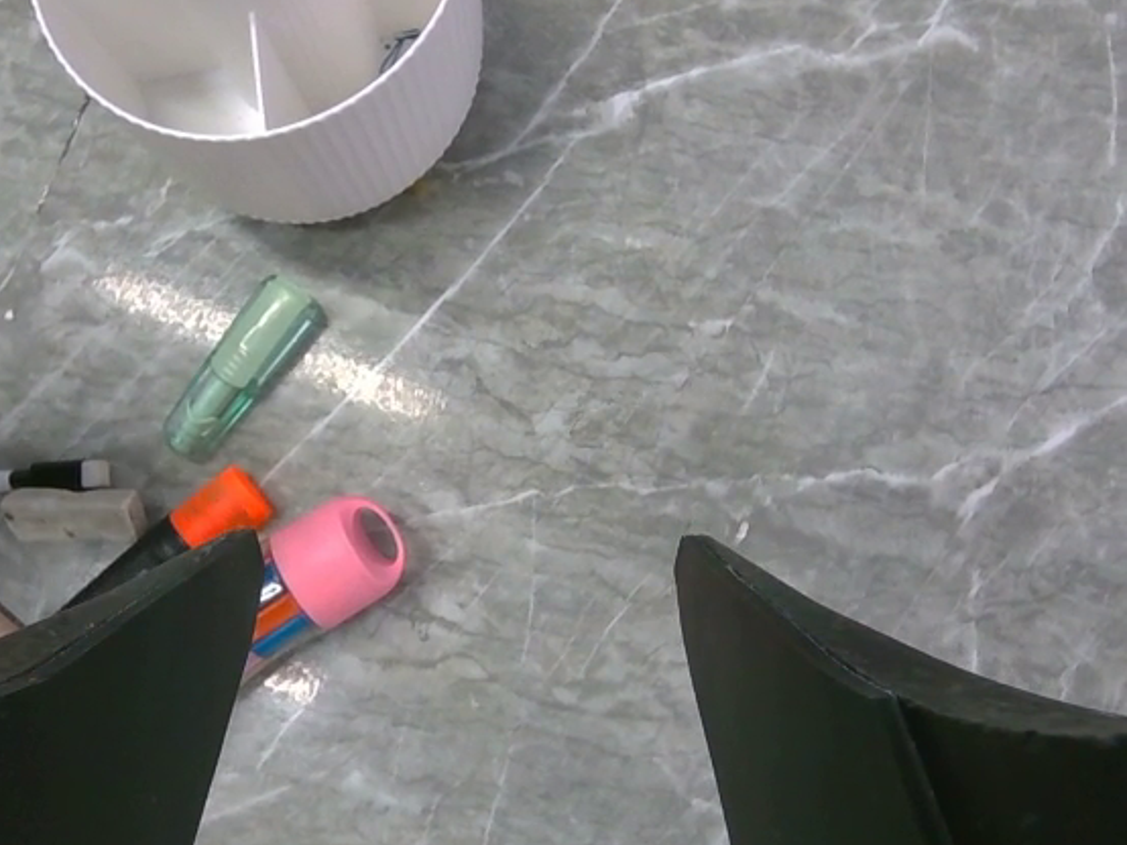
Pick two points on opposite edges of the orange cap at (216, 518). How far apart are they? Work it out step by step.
Actual size ≈ 3.6 cm
Opposite edges: (186, 543), (257, 486)
Apparent size = √((257 − 186)² + (543 − 486)²) = 91 px
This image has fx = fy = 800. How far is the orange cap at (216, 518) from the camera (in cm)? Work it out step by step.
Depth = focal length × actual size ÷ apparent size = 800 × 3.6 ÷ 91 = 31.6 cm
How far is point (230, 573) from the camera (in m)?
0.13
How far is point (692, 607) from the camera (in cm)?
13.7
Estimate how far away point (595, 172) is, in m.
0.34
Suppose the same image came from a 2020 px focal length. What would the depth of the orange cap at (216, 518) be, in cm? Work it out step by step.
Depth = focal length × actual size ÷ apparent size = 2020 × 3.6 ÷ 91 = 79.9 cm
